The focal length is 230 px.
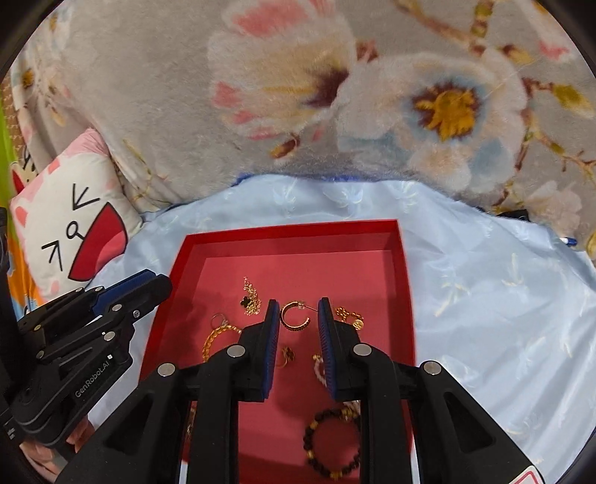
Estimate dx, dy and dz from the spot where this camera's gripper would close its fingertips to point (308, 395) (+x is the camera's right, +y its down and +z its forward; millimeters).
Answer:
(7, 91, 44)

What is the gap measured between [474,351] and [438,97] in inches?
9.25

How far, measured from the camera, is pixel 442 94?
5.54 inches

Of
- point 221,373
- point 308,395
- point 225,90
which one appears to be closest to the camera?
point 221,373

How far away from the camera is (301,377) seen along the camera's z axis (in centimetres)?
18.4

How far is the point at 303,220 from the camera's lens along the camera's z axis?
0.29 metres

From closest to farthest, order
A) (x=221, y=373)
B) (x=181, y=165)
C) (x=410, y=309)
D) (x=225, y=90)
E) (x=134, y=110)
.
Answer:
(x=221, y=373) < (x=410, y=309) < (x=225, y=90) < (x=134, y=110) < (x=181, y=165)

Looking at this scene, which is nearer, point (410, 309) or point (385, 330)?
point (410, 309)

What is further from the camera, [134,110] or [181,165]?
[181,165]

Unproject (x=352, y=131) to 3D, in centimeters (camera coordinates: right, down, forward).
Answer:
(5.7, -12.9, 22.1)

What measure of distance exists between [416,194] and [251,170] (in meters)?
0.23

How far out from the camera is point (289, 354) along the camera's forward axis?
19.9 centimetres

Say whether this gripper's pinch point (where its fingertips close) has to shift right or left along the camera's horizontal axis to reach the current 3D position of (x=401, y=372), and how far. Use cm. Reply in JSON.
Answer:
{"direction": "right", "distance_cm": 3.4}

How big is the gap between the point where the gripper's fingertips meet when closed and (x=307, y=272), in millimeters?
117

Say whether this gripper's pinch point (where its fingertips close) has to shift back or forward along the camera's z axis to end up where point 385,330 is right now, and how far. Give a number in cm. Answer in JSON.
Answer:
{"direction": "forward", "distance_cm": 6.2}

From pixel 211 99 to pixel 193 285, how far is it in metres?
0.23

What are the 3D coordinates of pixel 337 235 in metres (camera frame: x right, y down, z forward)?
(0.038, -0.014, 0.230)

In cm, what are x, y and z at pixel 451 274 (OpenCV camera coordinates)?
(15.3, 2.4, 19.5)

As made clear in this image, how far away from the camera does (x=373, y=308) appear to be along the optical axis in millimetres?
207

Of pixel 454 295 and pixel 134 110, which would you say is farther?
pixel 134 110

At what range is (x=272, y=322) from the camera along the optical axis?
92mm

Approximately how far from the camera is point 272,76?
0.589ft

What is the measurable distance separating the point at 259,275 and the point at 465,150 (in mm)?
270

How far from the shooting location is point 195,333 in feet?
0.76

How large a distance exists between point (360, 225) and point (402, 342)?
114 mm

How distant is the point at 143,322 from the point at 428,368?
13.45 inches

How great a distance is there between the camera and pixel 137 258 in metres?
0.34
